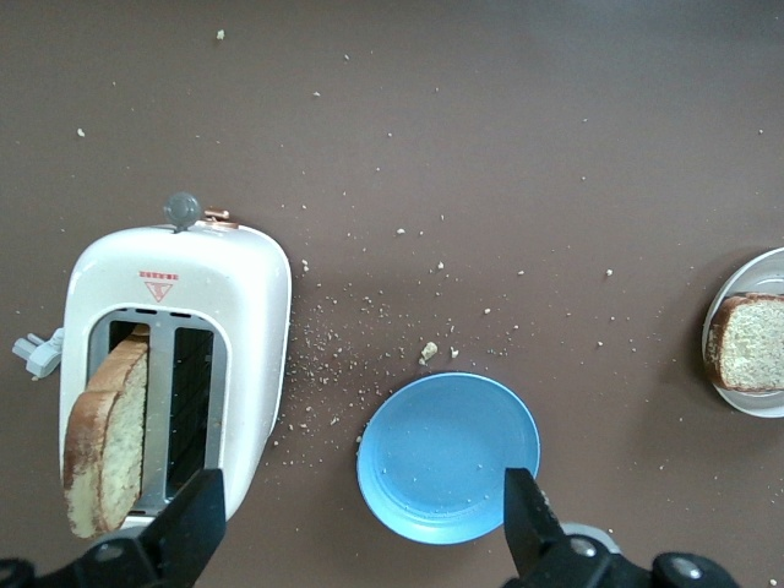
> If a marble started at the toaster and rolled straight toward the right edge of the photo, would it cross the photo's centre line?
Yes
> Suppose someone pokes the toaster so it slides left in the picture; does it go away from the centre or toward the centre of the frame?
Away from the centre
